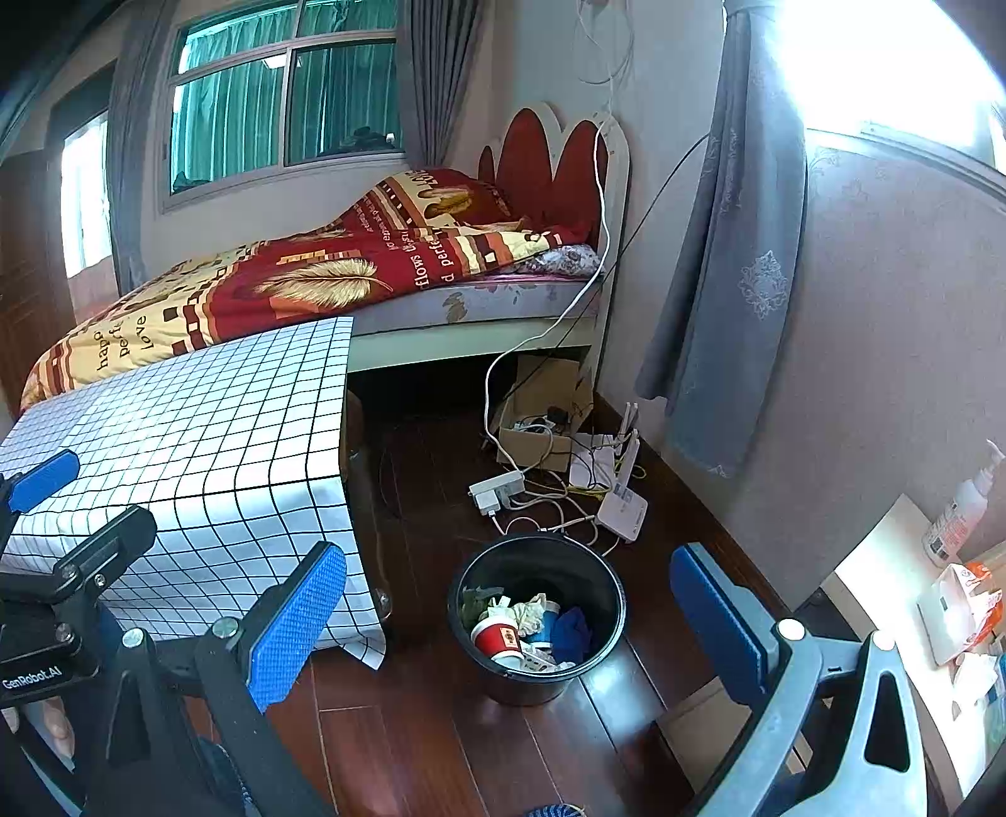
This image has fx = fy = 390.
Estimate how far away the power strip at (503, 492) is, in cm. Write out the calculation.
Real size ≈ 12.8 cm
Edges: (475, 502), (524, 485)
Size in pixels = √((524 - 475)² + (502 - 485)²) = 52 px
Distance = focal length · real size / size in pixels = 390 · 12.8 / 52 = 96.0 cm
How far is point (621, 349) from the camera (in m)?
1.091
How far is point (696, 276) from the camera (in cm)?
59.1
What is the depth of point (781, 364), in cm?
58.9
